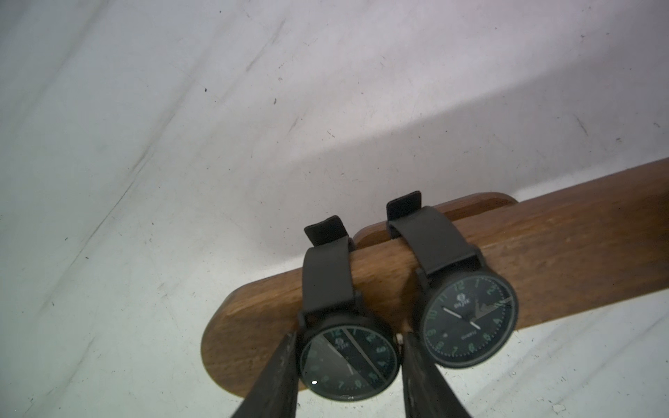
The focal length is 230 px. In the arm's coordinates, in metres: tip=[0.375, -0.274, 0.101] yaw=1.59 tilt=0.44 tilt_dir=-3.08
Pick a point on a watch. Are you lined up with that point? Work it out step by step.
Watch: pixel (335, 311)
Spot straight below the gripper: (346, 342)
Offset right in the picture: about -0.004 m
Offset up in the picture: about 0.017 m
Picture right, in the arm's axes = (cos(yaw), sin(yaw)) = (cos(1.59), sin(1.59)) = (-0.019, 1.000)
Picture up, in the arm's axes = (-sin(yaw), cos(yaw)) = (-1.000, -0.019)
Move = offset right * picture right + offset up * picture up = -0.004 * (-0.019, 1.000) + 0.017 * (-1.000, -0.019) = (-0.017, -0.004) m
Target = tip + move = (0.375, -0.274) + (-0.017, -0.004) = (0.358, -0.278) m
Distance to move = sqrt((-0.017)^2 + (-0.004)^2) = 0.017 m
Lined up (within 0.02 m)? 0.017 < 0.02, so yes
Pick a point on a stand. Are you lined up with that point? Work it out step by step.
Stand: pixel (543, 253)
Spot straight below the gripper: (346, 342)
Offset right in the picture: about 0.074 m
Offset up in the picture: about 0.036 m
Picture right, in the arm's axes = (cos(yaw), sin(yaw)) = (cos(1.59), sin(1.59)) = (-0.019, 1.000)
Picture up, in the arm's axes = (-sin(yaw), cos(yaw)) = (-1.000, -0.019)
Move = offset right * picture right + offset up * picture up = 0.074 * (-0.019, 1.000) + 0.036 * (-1.000, -0.019) = (-0.037, 0.073) m
Target = tip + move = (0.375, -0.274) + (-0.037, 0.073) = (0.338, -0.201) m
Distance to move = sqrt((-0.037)^2 + 0.073^2) = 0.082 m
Lined up (within 0.02 m)? 0.082 >= 0.02, so no
